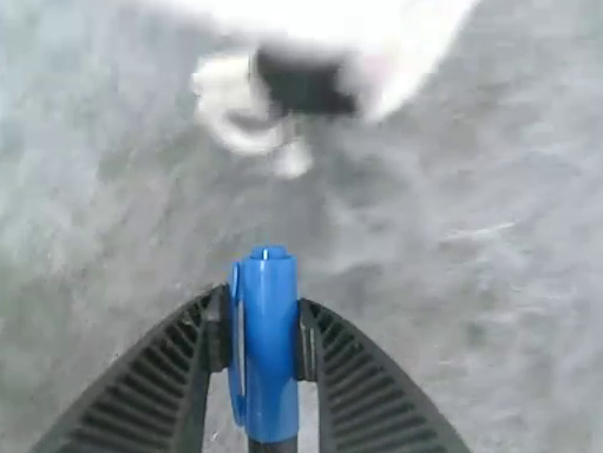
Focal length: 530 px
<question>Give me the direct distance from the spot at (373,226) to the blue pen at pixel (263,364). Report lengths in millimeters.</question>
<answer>Roughly 102 millimeters</answer>
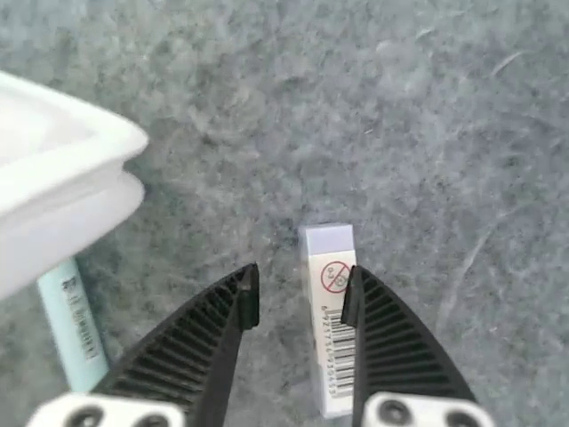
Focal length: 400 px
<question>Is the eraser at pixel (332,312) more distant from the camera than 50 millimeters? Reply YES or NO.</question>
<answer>YES</answer>
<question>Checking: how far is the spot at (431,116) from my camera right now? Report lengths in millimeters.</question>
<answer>Roughly 143 millimeters</answer>
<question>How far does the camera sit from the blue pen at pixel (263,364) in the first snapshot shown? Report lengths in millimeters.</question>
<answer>Roughly 122 millimeters</answer>
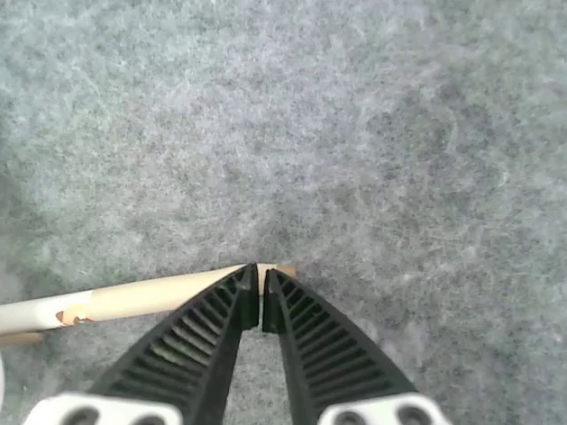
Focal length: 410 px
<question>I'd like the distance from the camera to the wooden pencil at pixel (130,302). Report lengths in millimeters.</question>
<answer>Roughly 139 millimeters</answer>
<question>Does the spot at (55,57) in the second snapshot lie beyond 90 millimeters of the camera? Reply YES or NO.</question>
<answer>YES</answer>
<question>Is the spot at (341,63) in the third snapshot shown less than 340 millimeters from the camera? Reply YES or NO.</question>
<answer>YES</answer>
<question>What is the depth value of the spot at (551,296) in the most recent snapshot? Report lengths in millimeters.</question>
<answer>Roughly 131 millimeters</answer>
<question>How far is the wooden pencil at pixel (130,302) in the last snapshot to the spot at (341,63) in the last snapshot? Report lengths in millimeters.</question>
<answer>Roughly 113 millimeters</answer>
